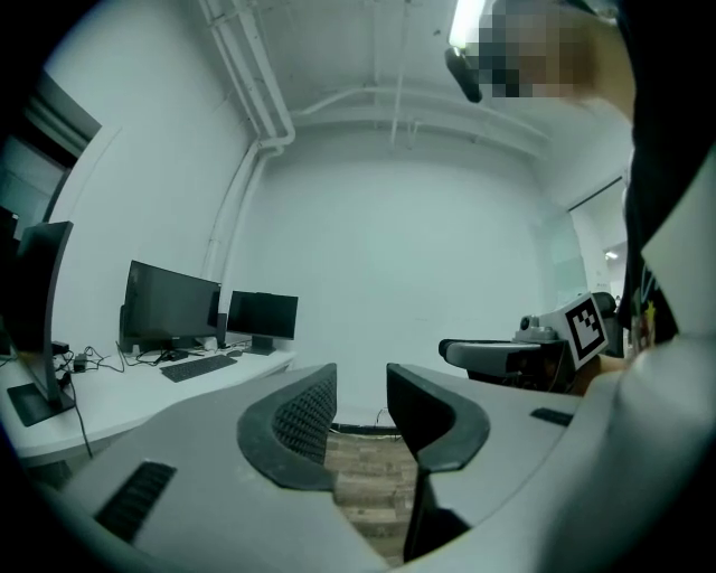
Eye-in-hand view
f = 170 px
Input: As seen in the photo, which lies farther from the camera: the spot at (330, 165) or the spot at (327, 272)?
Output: The spot at (330, 165)
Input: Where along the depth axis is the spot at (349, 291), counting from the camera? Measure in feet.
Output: 4.7 ft
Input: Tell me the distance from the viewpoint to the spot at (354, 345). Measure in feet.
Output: 4.4 ft
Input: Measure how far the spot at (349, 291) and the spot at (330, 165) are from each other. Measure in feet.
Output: 5.0 ft
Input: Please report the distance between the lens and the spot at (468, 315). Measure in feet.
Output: 4.5 ft
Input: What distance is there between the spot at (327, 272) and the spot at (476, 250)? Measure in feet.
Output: 4.8 ft
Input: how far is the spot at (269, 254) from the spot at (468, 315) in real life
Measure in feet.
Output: 6.4 ft
